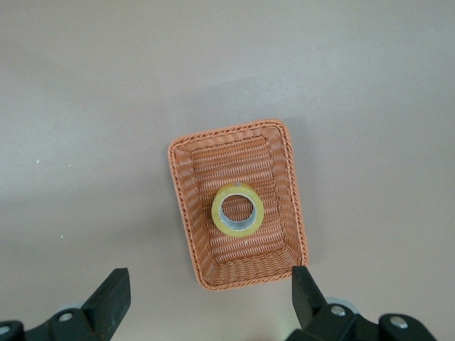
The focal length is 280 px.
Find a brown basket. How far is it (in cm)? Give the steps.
Pixel: (252, 154)
Edge pixels: (225, 128), (256, 282)
Apparent size = √((256 - 225)² + (282 - 128)²) = 157 px
Physical size ≈ 32.7 cm
Distance from the camera = focal length × physical size / apparent size = 280 × 32.7 / 157 = 58.3 cm
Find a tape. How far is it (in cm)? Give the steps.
Pixel: (231, 227)
Edge pixels: (213, 201), (263, 218)
Apparent size = √((263 - 213)² + (218 - 201)²) = 53 px
Physical size ≈ 11.0 cm
Distance from the camera = focal length × physical size / apparent size = 280 × 11.0 / 53 = 58.1 cm
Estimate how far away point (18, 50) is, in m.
0.580
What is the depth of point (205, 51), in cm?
56.9
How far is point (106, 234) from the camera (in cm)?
64.0
